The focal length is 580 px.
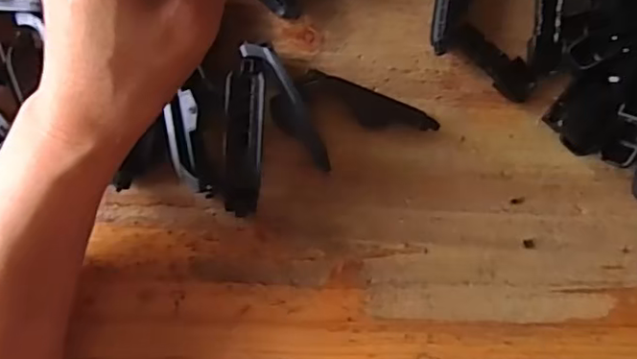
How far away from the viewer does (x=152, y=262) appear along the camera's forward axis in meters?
0.287

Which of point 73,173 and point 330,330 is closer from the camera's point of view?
point 73,173

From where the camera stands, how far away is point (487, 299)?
301 mm

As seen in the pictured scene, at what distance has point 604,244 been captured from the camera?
0.312 meters

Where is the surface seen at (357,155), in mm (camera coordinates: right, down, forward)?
(20, -12, 304)

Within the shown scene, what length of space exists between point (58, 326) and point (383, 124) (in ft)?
0.600

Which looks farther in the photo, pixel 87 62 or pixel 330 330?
pixel 330 330

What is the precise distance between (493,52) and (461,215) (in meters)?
0.089

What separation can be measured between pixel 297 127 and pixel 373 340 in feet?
0.371

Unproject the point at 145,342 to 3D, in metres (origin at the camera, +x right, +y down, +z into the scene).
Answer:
(-0.083, 0.078, 0.280)

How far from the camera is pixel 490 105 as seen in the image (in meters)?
0.318

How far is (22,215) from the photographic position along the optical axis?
218mm

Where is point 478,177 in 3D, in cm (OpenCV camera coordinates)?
(8.6, -0.1, 31.3)

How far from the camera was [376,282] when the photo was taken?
11.68 inches

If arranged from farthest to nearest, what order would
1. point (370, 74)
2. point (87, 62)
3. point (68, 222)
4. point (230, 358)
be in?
point (370, 74), point (230, 358), point (68, 222), point (87, 62)

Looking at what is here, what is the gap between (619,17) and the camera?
31.3 cm

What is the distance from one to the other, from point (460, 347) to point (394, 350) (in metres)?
0.034

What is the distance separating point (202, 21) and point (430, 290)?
176 mm

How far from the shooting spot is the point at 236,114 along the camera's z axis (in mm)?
287

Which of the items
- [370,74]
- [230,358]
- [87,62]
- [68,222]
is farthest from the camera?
[370,74]

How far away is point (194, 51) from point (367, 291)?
150mm

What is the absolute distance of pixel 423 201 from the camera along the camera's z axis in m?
0.307

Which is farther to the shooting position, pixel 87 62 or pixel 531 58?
pixel 531 58
